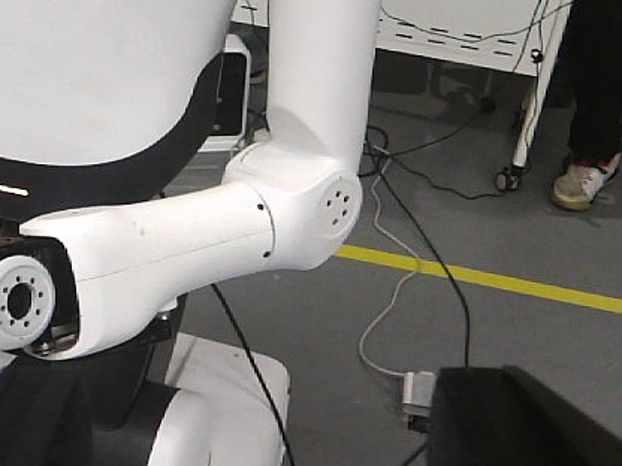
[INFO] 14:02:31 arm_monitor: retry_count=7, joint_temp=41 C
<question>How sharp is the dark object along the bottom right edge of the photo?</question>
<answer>It is blurry and out of focus.</answer>
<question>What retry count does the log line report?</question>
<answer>The log line reports a retry count of 7.</answer>
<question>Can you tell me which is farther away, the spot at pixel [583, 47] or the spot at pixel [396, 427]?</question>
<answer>the spot at pixel [583, 47]</answer>
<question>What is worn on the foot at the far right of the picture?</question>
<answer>A sneaker</answer>
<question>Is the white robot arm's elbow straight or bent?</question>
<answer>Bent</answer>
